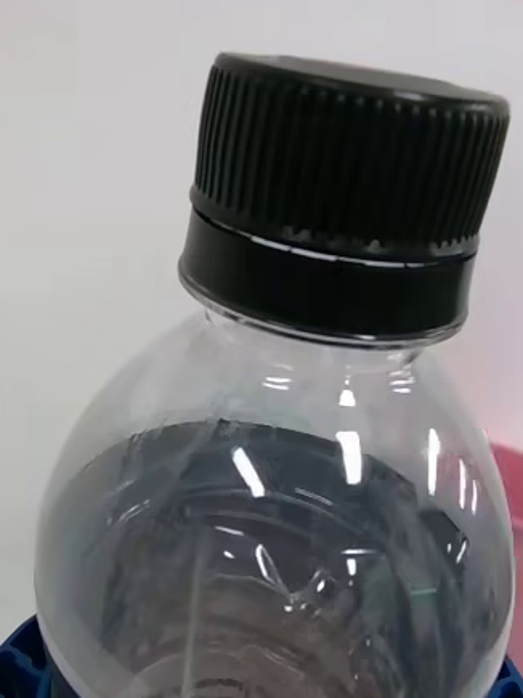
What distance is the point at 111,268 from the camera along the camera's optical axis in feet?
1.065

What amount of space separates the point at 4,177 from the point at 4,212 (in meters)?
0.015

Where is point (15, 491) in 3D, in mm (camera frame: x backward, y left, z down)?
(-340, 136, 79)

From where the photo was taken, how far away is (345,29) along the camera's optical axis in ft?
1.135

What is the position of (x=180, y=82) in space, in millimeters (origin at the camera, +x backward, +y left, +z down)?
(-313, 39, -127)

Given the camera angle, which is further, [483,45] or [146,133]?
[483,45]

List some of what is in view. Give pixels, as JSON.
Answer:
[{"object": "bottle", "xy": [279, 531]}]

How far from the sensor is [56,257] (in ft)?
1.018

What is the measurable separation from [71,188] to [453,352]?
286 millimetres

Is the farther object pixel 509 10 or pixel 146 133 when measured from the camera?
pixel 509 10

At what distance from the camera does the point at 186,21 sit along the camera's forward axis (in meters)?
0.307

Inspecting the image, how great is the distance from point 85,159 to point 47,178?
0.066 ft

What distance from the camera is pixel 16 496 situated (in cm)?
34.1

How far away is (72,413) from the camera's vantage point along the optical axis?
0.339 metres

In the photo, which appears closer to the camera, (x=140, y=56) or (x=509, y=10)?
(x=140, y=56)

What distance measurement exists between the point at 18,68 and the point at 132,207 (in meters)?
0.076

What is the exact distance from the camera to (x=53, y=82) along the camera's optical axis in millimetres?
287

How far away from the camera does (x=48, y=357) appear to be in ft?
1.063
